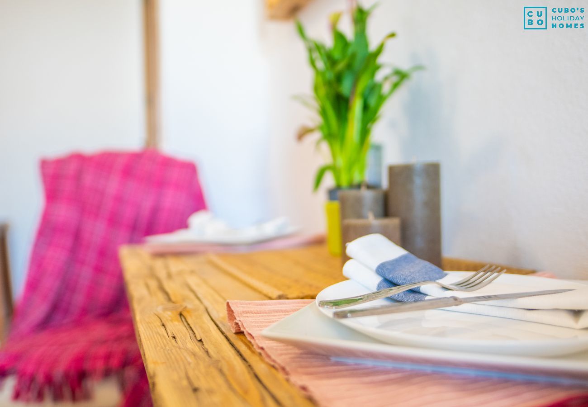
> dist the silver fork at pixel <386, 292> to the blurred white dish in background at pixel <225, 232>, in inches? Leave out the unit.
24.8
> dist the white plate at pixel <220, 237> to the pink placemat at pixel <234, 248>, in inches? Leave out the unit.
1.2
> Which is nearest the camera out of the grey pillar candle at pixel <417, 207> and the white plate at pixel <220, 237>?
grey pillar candle
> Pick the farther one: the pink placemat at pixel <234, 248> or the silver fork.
pink placemat
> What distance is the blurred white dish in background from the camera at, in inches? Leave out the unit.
49.2
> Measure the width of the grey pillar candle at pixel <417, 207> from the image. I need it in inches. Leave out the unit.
2.7
